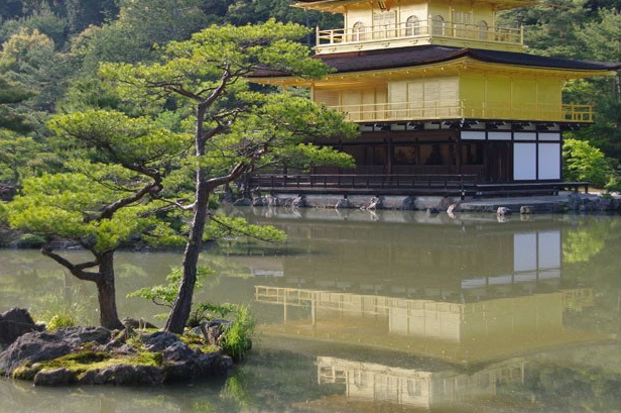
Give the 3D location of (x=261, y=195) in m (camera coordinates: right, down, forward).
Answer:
(-2.00, -0.46, 31.48)

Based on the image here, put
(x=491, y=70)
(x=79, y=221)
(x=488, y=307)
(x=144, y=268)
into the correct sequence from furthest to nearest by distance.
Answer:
(x=491, y=70) → (x=144, y=268) → (x=488, y=307) → (x=79, y=221)

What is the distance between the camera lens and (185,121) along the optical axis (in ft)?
34.9

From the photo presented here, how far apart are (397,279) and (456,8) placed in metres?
19.6

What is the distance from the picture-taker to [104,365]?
26.5 feet

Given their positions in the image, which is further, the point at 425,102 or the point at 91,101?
the point at 425,102

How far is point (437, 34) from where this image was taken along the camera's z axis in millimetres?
29725

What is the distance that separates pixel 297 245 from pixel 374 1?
52.6 feet

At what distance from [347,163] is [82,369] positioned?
163 inches

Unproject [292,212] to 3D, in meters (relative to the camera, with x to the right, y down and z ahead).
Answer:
(-0.63, 0.21, 27.37)

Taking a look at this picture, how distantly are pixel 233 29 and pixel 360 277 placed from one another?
608 centimetres

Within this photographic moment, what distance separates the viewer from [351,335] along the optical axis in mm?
9758

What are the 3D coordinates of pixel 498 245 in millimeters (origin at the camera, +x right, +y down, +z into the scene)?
(4277, 891, 17709)

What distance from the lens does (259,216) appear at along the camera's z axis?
25510 millimetres

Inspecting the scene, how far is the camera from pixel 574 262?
15.3 metres

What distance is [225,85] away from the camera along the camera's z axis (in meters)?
9.78

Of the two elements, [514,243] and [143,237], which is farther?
[514,243]

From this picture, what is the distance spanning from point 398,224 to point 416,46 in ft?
31.4

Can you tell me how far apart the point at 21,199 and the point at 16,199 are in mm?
64

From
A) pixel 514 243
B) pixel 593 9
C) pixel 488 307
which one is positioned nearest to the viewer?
pixel 488 307

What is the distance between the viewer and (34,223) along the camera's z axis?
7740 mm

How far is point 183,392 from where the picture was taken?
768cm

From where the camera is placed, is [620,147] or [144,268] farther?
[620,147]
